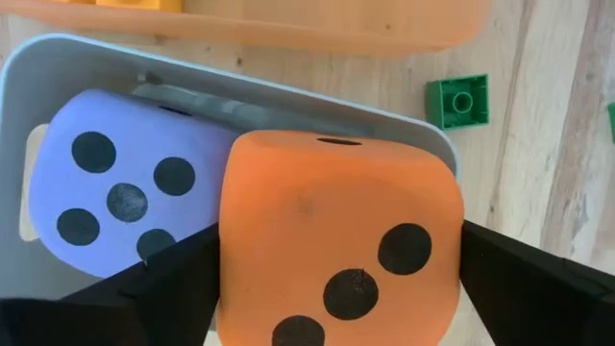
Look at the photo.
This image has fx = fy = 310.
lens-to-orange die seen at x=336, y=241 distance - 9 cm
